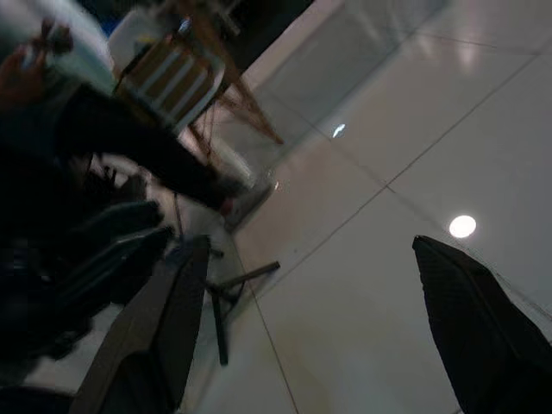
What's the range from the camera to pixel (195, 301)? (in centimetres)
It's roughly 9.2 centimetres from the lens.
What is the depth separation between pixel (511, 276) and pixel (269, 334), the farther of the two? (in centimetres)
28.7 centimetres behind.
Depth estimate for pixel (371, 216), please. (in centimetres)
Roughly 100.9 centimetres.
